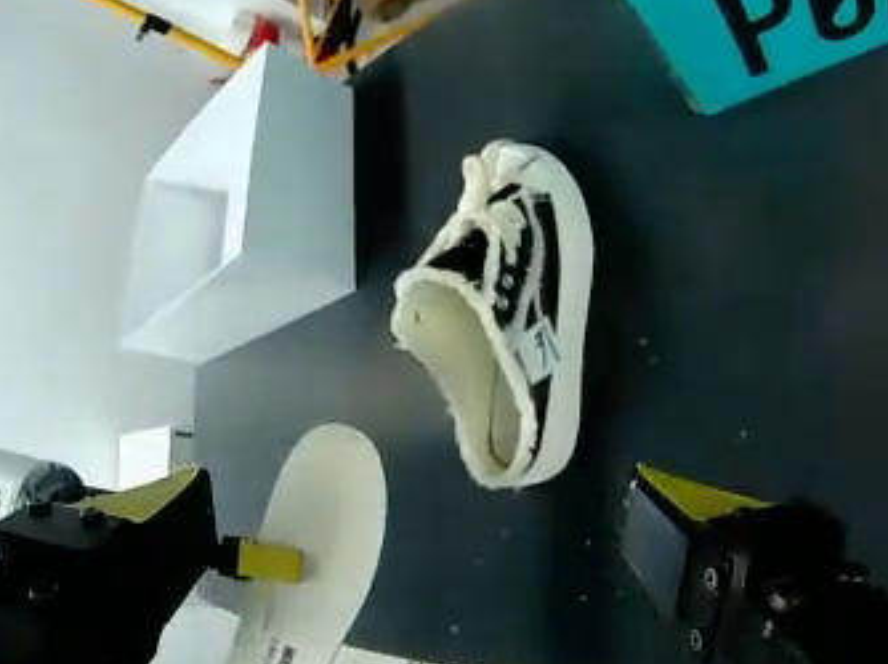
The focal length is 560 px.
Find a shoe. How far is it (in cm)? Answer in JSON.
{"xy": [501, 330], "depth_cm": 33.6}
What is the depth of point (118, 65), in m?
1.767
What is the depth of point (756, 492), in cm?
28.0
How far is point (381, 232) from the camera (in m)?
0.590
